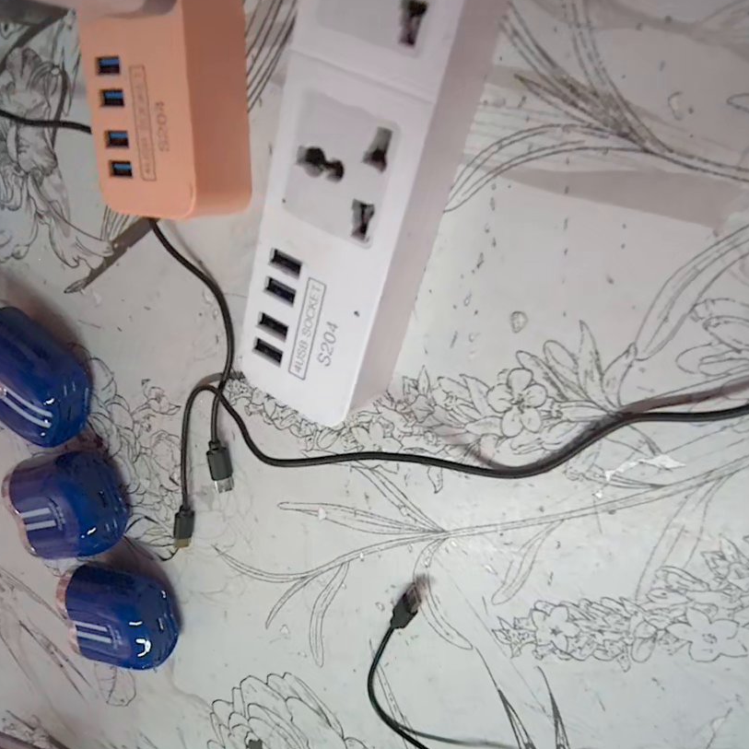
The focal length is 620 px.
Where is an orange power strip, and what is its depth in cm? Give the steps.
Pixel: (165, 68)
Endpoints: (82, 62), (244, 55)
Size in pixels = √((244 − 82)² + (62 − 55)²) = 162 px
Physical size ≈ 5.7 cm
Depth = focal length × physical size / size in pixels = 620 × 5.7 / 162 = 21.8 cm
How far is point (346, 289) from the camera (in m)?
0.198
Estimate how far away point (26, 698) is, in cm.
51.2
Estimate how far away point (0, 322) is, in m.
0.311
